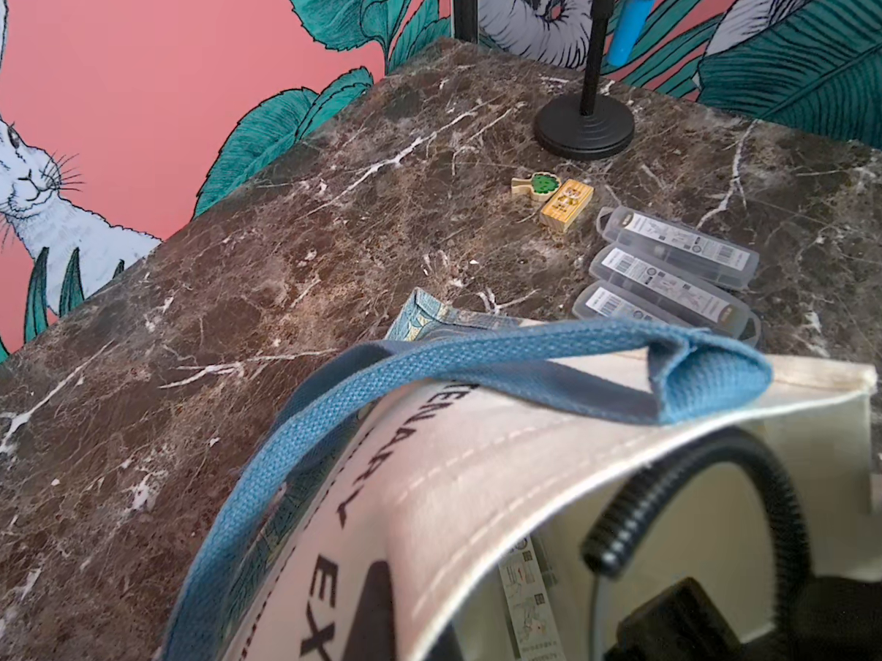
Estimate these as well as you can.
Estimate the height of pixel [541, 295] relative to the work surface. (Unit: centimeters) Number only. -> 0.0
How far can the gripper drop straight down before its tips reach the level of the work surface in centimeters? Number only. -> 26.8
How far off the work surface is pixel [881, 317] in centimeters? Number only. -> 0.0
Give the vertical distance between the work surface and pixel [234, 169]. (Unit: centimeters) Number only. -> 2.0
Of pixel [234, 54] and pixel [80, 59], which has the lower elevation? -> pixel [234, 54]
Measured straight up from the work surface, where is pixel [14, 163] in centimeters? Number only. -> 14.7
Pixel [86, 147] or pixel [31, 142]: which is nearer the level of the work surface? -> pixel [86, 147]
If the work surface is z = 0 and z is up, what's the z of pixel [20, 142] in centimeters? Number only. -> 16.0
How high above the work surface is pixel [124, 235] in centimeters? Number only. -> 3.2
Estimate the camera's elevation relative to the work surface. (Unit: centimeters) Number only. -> 37.3
